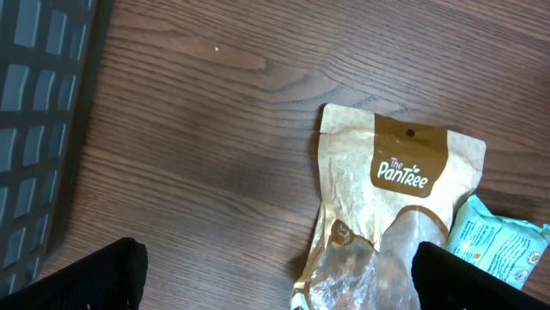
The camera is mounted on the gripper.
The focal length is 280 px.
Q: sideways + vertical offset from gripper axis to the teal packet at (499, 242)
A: Right by 194 millimetres; down by 100 millimetres.
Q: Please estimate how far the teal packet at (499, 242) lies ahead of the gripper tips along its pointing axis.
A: Roughly 112 millimetres.
